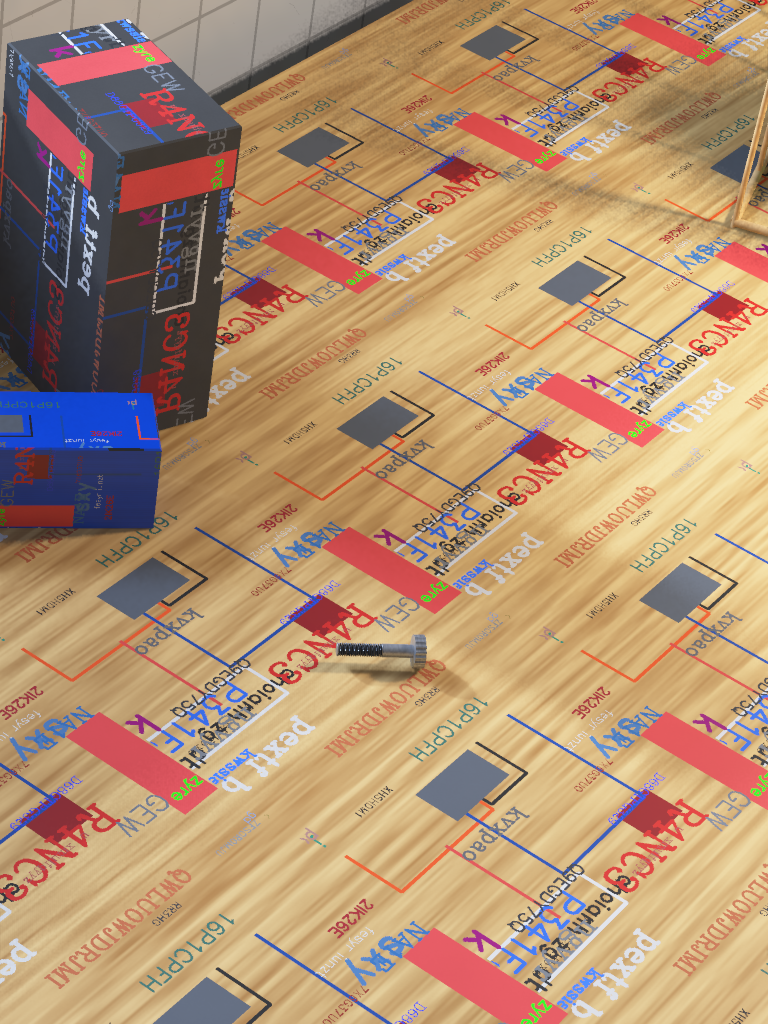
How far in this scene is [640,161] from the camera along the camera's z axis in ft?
5.10

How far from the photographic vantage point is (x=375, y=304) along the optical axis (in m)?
1.41

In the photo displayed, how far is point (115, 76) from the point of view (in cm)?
124.0

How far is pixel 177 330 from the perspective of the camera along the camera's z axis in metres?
1.27

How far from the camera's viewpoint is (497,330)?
141.0 cm

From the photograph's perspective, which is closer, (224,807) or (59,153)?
(224,807)

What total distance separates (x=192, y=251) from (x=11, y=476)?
0.13 m

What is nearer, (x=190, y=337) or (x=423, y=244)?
(x=190, y=337)

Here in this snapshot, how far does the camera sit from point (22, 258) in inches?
51.01

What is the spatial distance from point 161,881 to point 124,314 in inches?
11.04

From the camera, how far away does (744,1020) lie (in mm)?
1076

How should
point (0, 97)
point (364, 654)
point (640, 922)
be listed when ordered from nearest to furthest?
1. point (640, 922)
2. point (364, 654)
3. point (0, 97)

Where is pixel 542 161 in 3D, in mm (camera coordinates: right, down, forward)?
(86, -190, 1540)

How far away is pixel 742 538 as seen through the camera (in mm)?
1306

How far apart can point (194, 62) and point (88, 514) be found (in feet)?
1.36

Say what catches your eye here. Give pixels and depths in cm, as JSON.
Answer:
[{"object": "box", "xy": [113, 218], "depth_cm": 121.2}]

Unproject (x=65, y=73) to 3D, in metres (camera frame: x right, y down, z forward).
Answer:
(-0.139, -0.191, 1.236)

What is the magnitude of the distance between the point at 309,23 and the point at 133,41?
40.4 centimetres
